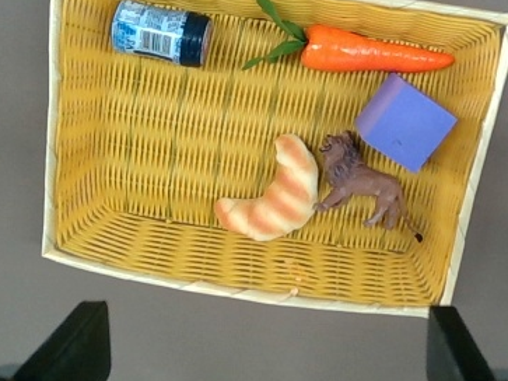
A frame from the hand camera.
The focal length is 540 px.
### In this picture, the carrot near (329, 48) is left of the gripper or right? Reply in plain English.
Easy: right.

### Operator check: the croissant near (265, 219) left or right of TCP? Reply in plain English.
Should be left.

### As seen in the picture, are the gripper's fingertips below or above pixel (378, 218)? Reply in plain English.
The gripper's fingertips appear below pixel (378, 218) in the picture.

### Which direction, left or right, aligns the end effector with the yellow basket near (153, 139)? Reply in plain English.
Confirmed: left.

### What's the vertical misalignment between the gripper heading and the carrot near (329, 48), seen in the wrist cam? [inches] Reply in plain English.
3.4 inches up relative to the gripper axis.

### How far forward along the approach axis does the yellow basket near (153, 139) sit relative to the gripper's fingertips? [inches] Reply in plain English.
Approx. 14.7 inches.

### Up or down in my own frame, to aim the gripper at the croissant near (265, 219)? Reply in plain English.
Move down.

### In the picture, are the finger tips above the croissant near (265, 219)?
No.

